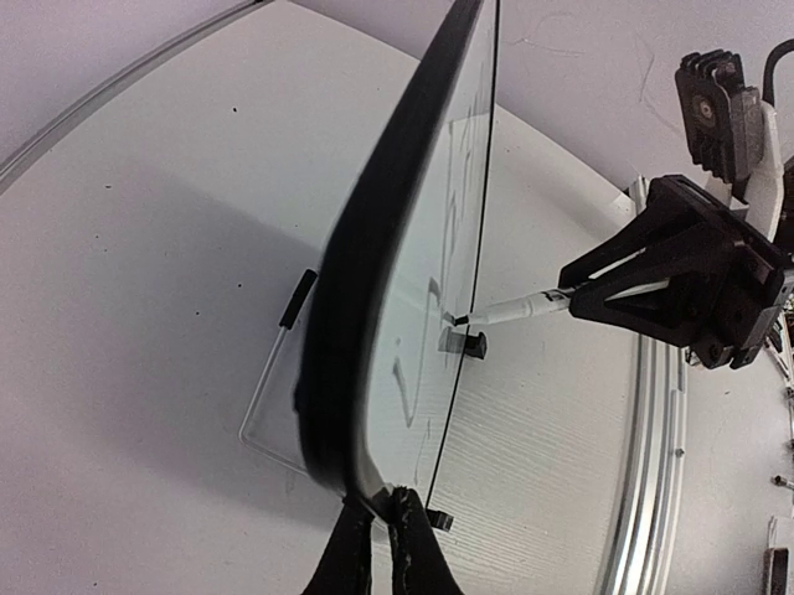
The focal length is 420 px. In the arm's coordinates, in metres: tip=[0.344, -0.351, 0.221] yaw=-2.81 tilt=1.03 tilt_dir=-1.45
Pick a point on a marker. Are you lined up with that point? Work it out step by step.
Marker: pixel (552, 300)
Spot straight below the gripper: (291, 512)
Offset right in the image ≈ 0.085 m
Offset up in the image ≈ 0.084 m
Image right, in the arm's axes = (cos(yaw), sin(yaw)) = (cos(-2.81), sin(-2.81)) = (-0.946, -0.326)
Image up, in the arm's axes = (-sin(yaw), cos(yaw)) = (0.326, -0.946)
Move = offset right × image right + offset up × image up = 0.085 × (-0.946, -0.326) + 0.084 × (0.326, -0.946) = (-0.053, -0.107) m
New position = tip + move = (0.344, -0.351) + (-0.053, -0.107) = (0.291, -0.458) m
Length of the move = √((-0.053)² + (-0.107)²) = 0.119 m
Lined up (within 0.02 m)? 0.119 ≥ 0.02, so no
